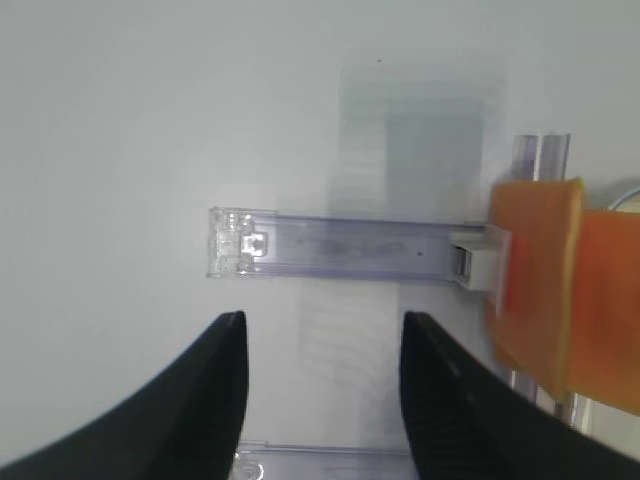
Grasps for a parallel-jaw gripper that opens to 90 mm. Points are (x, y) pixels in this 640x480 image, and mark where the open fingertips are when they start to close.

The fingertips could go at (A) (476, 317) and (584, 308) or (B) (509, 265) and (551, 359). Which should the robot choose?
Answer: A

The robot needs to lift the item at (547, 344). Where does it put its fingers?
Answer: [[465, 314], [603, 240]]

